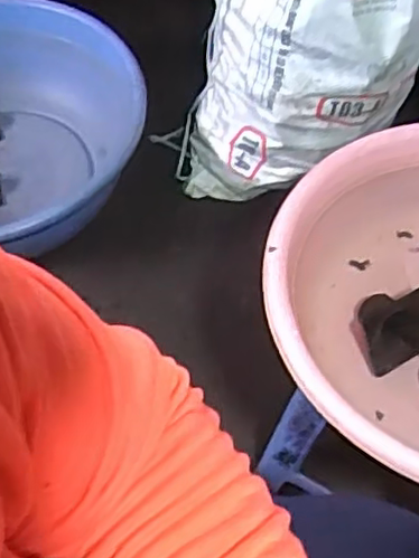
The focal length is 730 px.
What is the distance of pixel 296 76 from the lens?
1.30m

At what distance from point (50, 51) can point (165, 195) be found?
38.9cm

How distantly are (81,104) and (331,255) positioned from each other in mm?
904

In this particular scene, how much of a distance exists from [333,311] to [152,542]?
616mm

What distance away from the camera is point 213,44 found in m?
1.44

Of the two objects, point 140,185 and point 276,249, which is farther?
point 140,185

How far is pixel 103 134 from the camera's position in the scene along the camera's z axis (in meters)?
1.59

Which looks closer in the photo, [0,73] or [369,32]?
[369,32]

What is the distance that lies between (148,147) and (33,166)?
0.867ft

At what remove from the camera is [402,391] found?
2.619 ft

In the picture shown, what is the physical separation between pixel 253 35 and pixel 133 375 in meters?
1.11

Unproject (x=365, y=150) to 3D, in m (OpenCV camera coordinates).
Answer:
(0.183, -0.151, 0.864)

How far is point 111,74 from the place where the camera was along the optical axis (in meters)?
1.56

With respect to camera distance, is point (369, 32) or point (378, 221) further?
point (369, 32)

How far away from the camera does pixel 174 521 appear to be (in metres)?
0.28

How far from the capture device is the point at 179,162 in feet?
5.25

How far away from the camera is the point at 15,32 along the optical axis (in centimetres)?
157.3

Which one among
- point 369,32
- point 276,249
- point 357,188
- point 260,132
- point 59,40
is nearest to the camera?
point 276,249

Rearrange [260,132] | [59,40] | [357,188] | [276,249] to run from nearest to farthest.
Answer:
[276,249], [357,188], [260,132], [59,40]

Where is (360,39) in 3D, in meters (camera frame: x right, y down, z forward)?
(0.250, -0.399, 1.225)

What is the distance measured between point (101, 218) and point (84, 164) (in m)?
0.13

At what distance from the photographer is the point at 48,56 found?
1.56 m

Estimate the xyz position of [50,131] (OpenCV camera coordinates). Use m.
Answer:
(-0.353, -0.330, 1.626)
